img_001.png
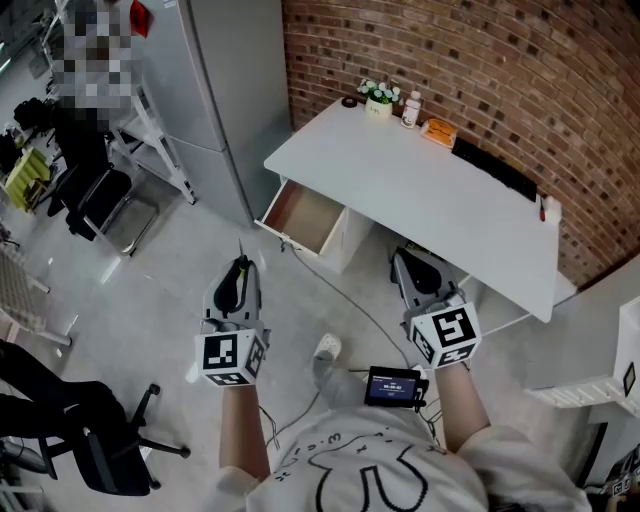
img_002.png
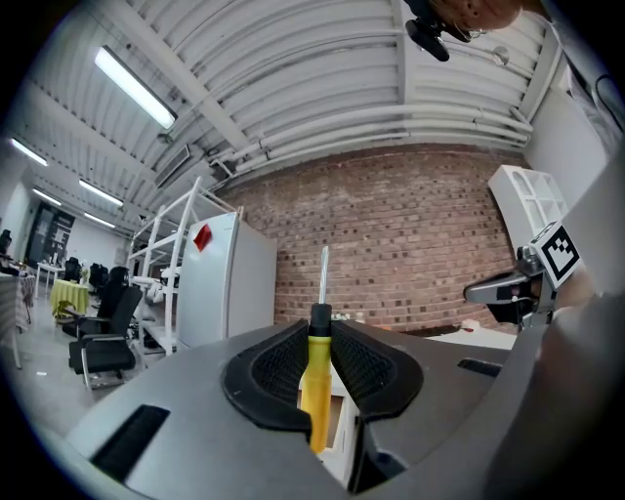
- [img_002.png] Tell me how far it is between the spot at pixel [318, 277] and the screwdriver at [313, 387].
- 108.9 centimetres
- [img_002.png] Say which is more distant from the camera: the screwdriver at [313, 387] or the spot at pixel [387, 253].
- the spot at pixel [387, 253]
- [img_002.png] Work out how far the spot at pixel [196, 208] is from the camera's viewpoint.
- 118.5 centimetres
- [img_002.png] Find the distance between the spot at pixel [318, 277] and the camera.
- 116.4 centimetres
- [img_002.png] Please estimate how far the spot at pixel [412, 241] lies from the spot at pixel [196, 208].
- 194.6 centimetres
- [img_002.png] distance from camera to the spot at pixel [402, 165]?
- 120.4 centimetres
